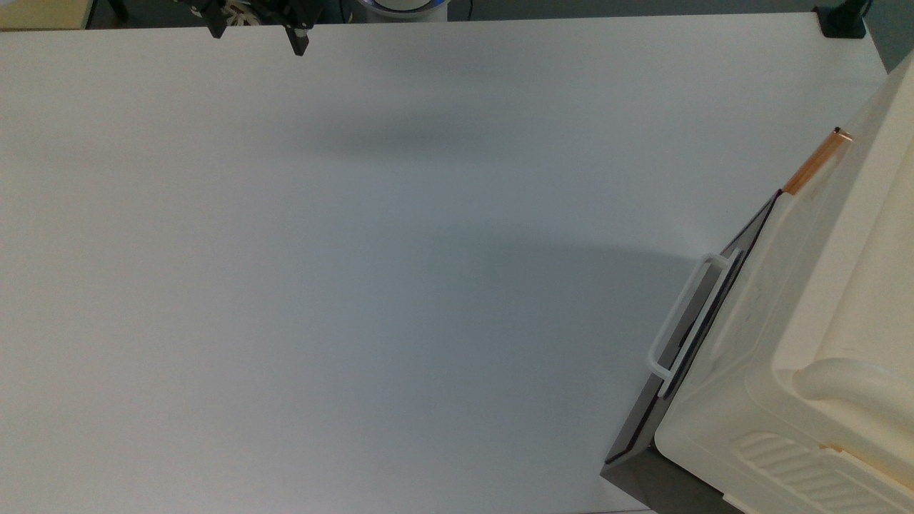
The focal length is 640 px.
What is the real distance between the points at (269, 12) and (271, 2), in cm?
1.1
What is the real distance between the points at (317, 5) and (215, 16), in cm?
12.3
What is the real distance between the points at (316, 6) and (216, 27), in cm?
12.5
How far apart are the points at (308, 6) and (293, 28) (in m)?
0.025
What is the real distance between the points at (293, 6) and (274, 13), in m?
0.027
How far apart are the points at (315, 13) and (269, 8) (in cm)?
4.1
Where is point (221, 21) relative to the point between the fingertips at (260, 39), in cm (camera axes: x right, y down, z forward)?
-4.1, -1.8, -0.2
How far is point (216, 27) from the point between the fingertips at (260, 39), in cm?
4.5
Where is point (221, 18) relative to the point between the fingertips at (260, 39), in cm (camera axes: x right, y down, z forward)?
-4.0, -2.0, -0.3
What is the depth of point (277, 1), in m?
0.593
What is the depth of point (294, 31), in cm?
61.8
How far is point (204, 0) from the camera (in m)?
0.602
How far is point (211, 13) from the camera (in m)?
0.639
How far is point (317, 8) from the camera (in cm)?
60.1
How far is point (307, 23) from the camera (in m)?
0.594
